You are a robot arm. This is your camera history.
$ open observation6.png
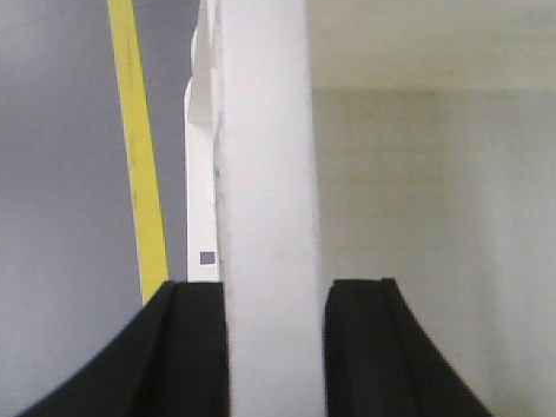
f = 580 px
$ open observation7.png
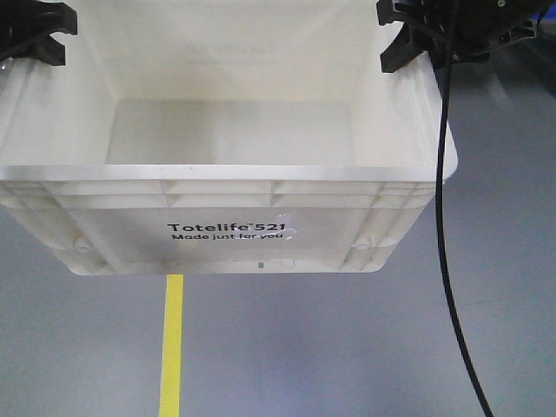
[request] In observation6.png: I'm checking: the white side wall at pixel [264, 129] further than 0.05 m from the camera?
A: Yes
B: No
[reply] A
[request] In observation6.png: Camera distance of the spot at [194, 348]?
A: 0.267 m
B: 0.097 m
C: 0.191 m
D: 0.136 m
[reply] B
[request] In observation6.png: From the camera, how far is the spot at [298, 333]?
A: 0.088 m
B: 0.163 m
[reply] A
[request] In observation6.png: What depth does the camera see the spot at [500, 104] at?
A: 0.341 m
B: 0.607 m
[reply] A
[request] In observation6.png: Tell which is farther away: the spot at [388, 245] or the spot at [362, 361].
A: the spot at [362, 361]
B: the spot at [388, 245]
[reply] B
